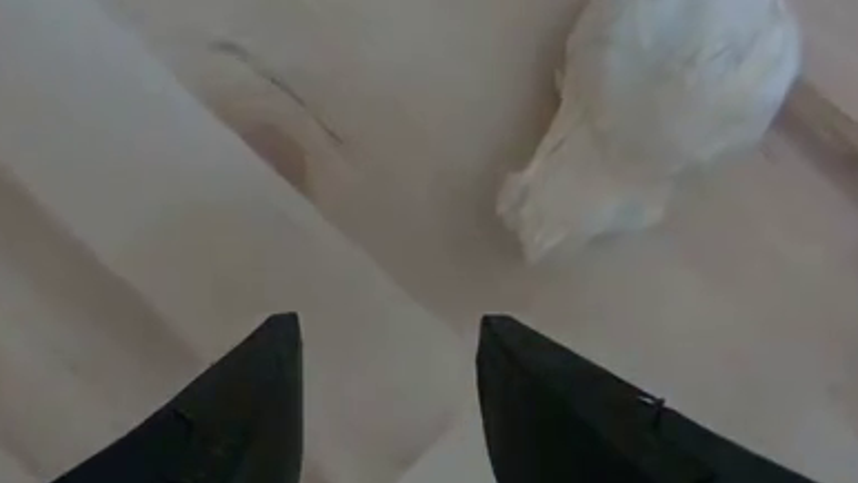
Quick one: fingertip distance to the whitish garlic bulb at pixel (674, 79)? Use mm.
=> 72 millimetres away.
